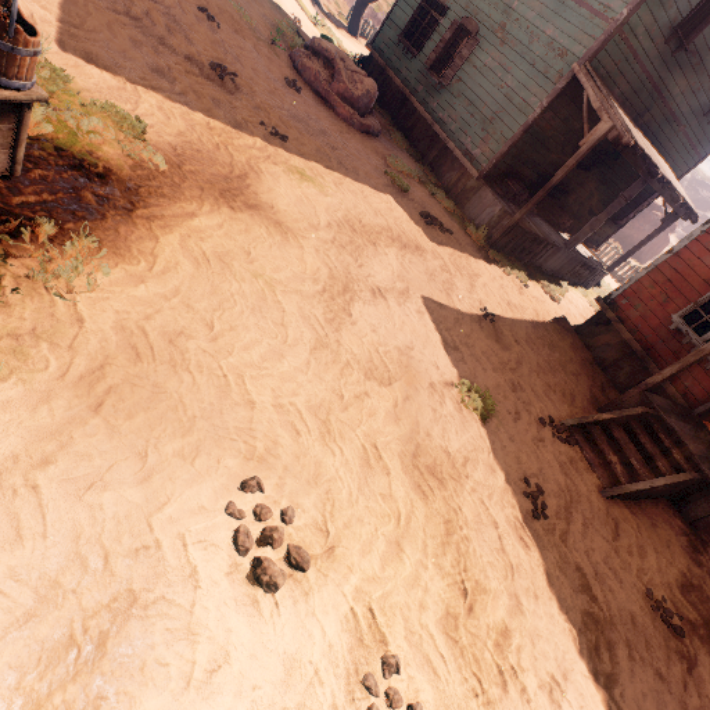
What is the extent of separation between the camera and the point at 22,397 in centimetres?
266

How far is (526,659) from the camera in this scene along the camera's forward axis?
12.4 ft

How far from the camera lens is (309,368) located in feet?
14.4

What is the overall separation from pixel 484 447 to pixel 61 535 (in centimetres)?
438

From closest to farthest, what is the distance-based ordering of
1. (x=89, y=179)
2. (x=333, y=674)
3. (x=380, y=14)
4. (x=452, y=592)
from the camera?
(x=333, y=674)
(x=452, y=592)
(x=89, y=179)
(x=380, y=14)

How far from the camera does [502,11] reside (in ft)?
38.8

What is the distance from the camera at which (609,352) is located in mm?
10547

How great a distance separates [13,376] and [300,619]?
234cm

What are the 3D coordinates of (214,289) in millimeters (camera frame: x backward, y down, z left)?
(-4268, -647, 1375)

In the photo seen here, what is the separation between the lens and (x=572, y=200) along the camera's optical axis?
46.8 feet

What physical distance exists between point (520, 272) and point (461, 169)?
11.6 ft

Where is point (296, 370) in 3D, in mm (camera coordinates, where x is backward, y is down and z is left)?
(-4255, 147, 572)

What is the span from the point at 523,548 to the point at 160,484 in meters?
3.71

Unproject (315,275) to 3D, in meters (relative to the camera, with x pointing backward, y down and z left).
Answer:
(-5.57, -1.02, 0.51)

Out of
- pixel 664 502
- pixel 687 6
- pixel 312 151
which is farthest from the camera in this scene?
pixel 687 6

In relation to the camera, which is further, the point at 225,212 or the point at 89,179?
the point at 225,212

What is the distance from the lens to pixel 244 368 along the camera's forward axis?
152 inches

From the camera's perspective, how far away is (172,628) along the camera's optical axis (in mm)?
2404

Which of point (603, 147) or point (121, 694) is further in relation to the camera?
point (603, 147)

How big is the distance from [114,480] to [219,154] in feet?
16.9

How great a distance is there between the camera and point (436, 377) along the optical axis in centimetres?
574

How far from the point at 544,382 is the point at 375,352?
160 inches

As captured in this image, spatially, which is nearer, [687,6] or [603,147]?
[687,6]
